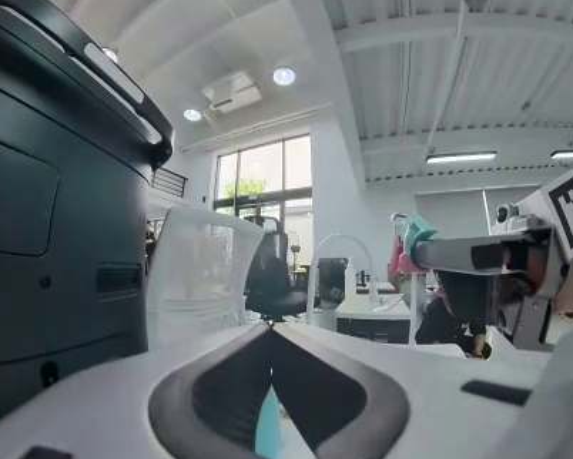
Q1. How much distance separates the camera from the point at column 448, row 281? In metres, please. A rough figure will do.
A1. 0.2 m

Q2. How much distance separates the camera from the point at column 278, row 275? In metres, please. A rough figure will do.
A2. 1.8 m

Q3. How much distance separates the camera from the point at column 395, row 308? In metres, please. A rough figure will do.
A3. 1.2 m

